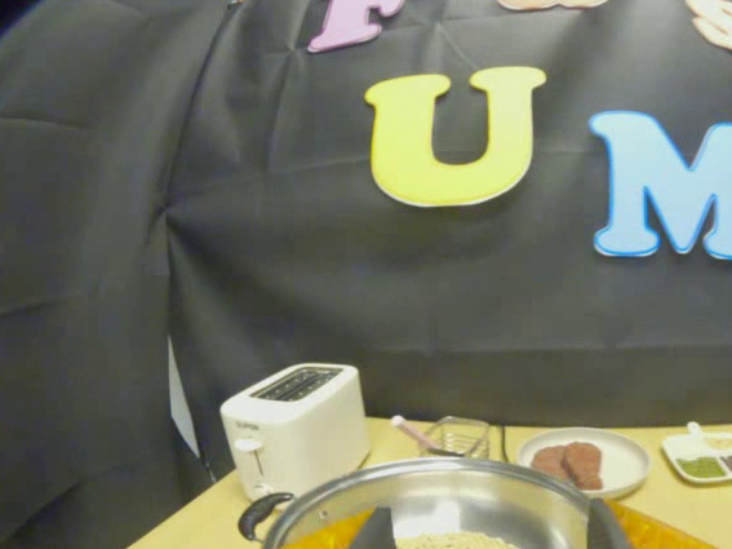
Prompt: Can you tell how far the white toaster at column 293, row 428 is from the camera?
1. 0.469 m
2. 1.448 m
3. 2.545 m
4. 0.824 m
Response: 1. 0.469 m

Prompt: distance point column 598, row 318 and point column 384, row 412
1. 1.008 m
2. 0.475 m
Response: 2. 0.475 m

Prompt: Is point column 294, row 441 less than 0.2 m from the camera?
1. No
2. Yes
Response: 1. No

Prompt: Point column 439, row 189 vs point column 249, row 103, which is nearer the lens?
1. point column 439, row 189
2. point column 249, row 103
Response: 1. point column 439, row 189

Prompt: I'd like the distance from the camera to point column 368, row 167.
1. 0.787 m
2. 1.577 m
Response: 1. 0.787 m

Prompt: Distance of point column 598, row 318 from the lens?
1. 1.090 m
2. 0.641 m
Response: 2. 0.641 m

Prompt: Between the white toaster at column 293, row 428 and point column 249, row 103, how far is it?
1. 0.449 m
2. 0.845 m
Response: 2. 0.845 m

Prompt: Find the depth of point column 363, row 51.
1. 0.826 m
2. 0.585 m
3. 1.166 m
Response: 1. 0.826 m

